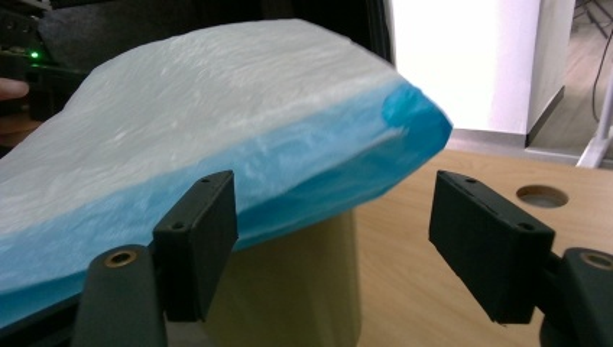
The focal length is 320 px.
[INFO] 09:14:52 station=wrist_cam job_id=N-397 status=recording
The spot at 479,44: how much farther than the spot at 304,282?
The front-to-back separation from the spot at 304,282 back to the spot at 479,44 is 132.6 cm.

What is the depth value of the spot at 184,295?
The depth of the spot at 184,295 is 7.4 cm.

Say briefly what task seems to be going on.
Handling a soft sheet over a table

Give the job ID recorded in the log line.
N-397

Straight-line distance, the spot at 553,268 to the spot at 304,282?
distance from the spot at 553,268 to the spot at 304,282 is roughly 13.9 cm

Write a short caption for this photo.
Blue-edged white sheet near a robot gripper

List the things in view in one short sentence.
There is a white sheet with a blue edge, a yellowish-brown box-like object, black gripper fingers and a wooden tabletop with a round hole.

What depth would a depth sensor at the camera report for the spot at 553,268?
The z-distance from the camera to the spot at 553,268 is 7.1 cm.

